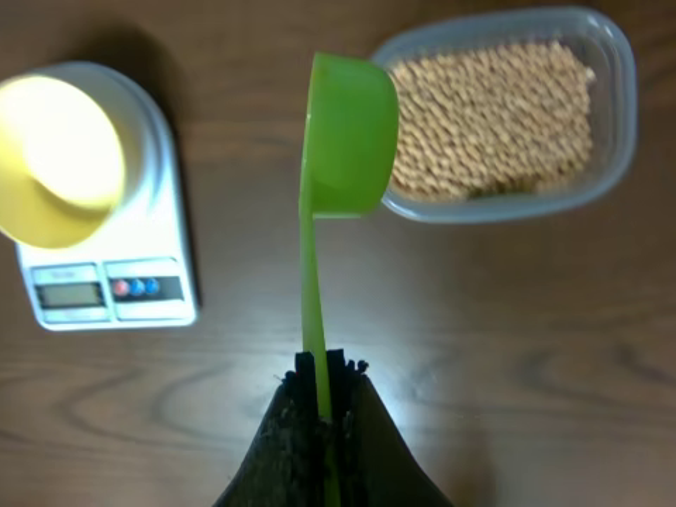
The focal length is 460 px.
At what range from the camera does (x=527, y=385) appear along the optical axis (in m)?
0.382

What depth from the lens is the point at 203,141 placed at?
14.63 inches

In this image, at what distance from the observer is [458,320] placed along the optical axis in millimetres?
378

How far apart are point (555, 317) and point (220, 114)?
1.029 ft

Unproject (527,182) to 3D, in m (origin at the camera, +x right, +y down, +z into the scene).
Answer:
(0.123, -0.047, 0.305)

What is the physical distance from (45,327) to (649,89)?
52.6 cm

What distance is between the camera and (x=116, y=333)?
16.16 inches

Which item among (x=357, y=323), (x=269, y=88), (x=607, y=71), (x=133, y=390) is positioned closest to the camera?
(x=607, y=71)

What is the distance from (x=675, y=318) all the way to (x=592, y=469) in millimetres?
140

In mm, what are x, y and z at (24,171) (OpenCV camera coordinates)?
(-243, -64, 337)

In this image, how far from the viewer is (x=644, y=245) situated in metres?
0.354

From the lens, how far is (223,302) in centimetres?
39.5

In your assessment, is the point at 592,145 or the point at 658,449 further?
the point at 658,449

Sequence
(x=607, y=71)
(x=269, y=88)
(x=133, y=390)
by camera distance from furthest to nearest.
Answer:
(x=133, y=390) > (x=269, y=88) > (x=607, y=71)

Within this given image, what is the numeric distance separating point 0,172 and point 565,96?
1.295ft

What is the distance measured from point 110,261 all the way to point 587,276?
0.385 metres

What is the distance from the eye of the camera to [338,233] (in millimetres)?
375

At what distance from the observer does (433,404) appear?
1.290ft

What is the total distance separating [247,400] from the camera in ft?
1.343

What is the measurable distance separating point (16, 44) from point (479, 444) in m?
0.524

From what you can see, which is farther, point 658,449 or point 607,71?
point 658,449

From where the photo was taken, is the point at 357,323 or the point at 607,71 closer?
the point at 607,71

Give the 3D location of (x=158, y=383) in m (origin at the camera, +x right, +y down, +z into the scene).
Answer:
(-0.167, 0.121, 0.415)
